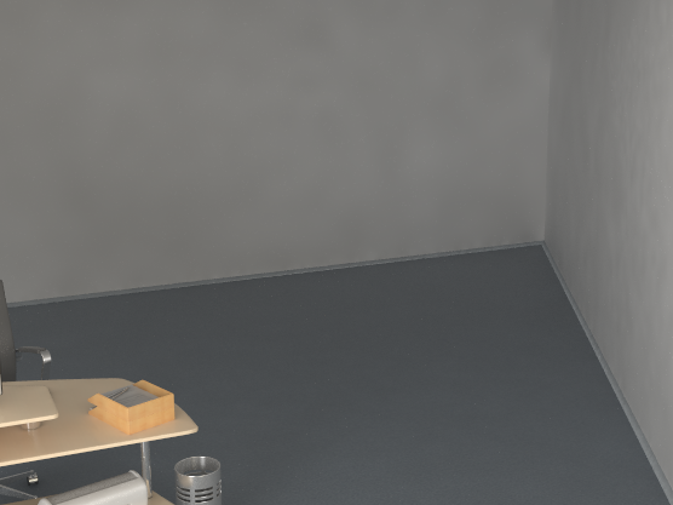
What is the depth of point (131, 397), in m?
4.50
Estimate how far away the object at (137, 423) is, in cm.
451.5
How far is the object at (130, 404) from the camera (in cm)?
450.3
